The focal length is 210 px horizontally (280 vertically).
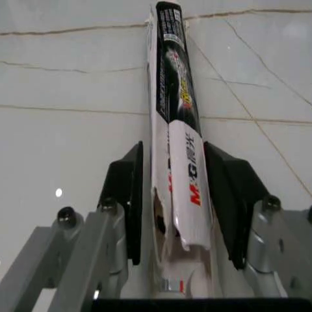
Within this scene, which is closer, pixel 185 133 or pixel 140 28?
pixel 185 133

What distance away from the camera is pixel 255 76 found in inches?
6.68

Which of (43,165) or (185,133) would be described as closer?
(185,133)

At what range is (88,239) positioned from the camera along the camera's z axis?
0.236 feet

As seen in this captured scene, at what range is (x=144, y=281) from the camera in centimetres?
10.4

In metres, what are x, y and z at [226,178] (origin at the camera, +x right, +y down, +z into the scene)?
(0.033, 0.008, 0.099)

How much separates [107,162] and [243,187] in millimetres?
86

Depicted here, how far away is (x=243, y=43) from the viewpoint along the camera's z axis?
0.636 ft

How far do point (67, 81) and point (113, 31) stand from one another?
0.071 meters

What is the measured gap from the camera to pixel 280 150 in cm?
13.4

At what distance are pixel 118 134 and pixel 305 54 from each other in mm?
163

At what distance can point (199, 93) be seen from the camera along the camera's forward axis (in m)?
0.166

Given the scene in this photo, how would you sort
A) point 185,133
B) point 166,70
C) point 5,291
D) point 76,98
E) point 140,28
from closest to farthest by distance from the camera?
point 5,291, point 185,133, point 166,70, point 76,98, point 140,28

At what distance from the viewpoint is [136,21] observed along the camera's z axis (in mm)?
233

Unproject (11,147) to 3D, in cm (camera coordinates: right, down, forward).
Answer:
(-11.0, -0.5, 15.7)

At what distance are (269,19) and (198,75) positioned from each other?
99mm

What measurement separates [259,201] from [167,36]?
0.367ft

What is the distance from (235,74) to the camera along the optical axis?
0.569 ft

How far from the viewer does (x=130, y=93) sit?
17.4 centimetres

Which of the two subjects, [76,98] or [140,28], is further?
[140,28]

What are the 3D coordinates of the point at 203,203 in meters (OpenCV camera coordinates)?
(0.023, 0.017, 0.103)

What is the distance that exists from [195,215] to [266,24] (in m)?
0.182

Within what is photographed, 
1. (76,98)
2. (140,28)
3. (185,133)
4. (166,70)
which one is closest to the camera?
(185,133)
